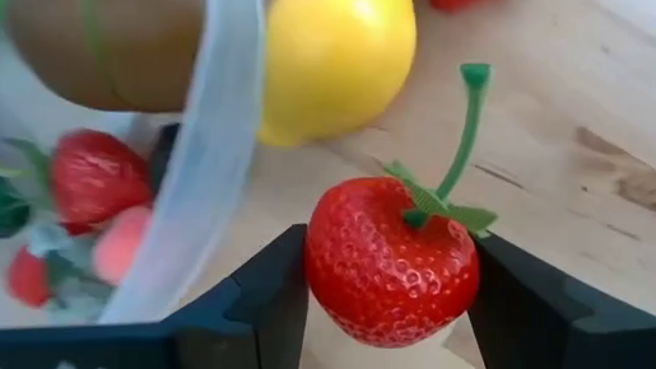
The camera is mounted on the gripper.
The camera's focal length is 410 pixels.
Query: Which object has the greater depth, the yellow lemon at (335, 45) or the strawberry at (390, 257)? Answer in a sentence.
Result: Checking the yellow lemon at (335, 45) against the strawberry at (390, 257), the farther from the camera turns out to be the yellow lemon.
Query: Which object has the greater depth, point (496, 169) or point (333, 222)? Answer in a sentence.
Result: Checking point (496, 169) against point (333, 222), the farther from the camera turns out to be point (496, 169).
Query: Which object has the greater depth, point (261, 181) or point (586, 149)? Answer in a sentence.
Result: Checking point (261, 181) against point (586, 149), the farther from the camera turns out to be point (261, 181).
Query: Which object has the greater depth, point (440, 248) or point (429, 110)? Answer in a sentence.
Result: Checking point (440, 248) against point (429, 110), the farther from the camera turns out to be point (429, 110).
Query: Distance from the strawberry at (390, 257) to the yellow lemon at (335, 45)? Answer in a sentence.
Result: The segment joining the yellow lemon at (335, 45) and the strawberry at (390, 257) has a length of 5.5 cm.
